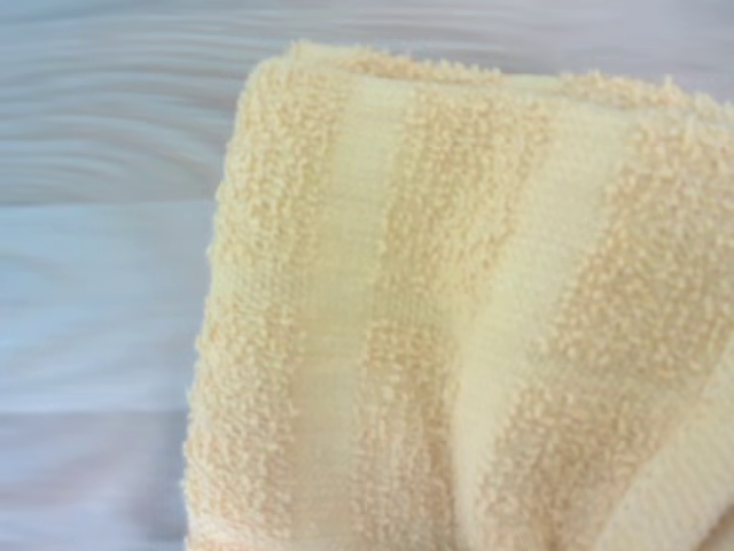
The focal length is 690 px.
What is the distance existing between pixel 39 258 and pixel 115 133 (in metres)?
0.039

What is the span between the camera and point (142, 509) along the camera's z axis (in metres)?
0.169

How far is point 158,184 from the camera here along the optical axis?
0.183m

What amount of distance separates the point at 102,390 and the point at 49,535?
36 mm

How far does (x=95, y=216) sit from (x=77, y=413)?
5.1 cm

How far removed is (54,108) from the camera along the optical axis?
0.189 meters

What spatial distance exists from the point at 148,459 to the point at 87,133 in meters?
0.088

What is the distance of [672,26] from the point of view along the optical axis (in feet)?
0.606

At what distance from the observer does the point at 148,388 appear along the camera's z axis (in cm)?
17.4

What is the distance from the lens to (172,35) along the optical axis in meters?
0.191

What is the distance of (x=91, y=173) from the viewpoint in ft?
0.606

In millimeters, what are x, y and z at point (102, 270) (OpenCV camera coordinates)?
(-71, -2, 180)

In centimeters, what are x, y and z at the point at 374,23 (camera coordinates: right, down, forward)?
(-0.1, -7.0, 18.9)

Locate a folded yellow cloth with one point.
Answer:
(459, 323)

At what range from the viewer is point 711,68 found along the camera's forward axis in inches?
7.16

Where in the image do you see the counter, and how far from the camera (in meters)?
(104, 230), 0.182 meters
